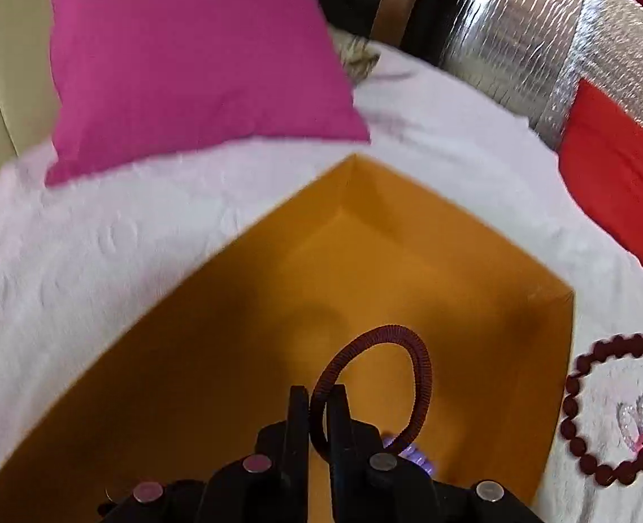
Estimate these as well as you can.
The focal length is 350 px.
Looking at this photo, what's the depth of the point at column 363, row 65 (inches)? It's roughly 19 inches from the lens.
Looking at this photo, what's the depth of the point at column 535, row 410 (inches)? It's roughly 6 inches from the lens.
Looking at this photo, what's the depth of the point at column 592, row 389 (inches)? It's roughly 9 inches from the lens.
